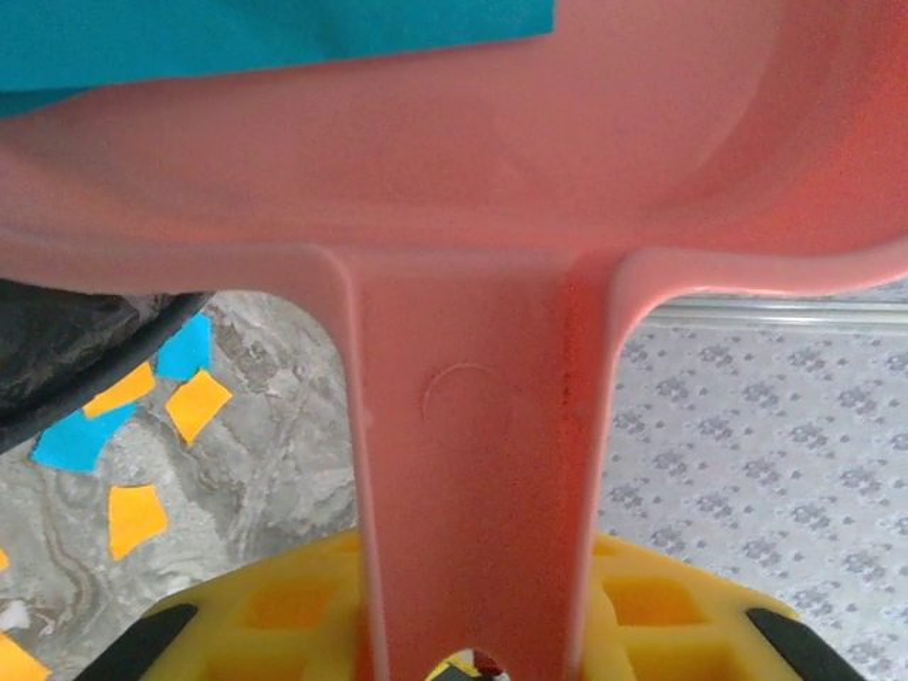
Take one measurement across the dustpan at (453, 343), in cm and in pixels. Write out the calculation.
True size ≈ 8.3 cm
Edges: (453, 50), (453, 651)
Size in pixels = 651 − 50 = 601 px
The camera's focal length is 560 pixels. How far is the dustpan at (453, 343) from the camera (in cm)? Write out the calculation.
Depth = focal length × true size ÷ size in pixels = 560 × 8.3 ÷ 601 = 7.7 cm
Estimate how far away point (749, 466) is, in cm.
82.4
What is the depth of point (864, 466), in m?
0.785
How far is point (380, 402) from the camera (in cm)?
5.2
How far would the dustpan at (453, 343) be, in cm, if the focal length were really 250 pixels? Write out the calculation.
Depth = focal length × true size ÷ size in pixels = 250 × 8.3 ÷ 601 = 3.5 cm
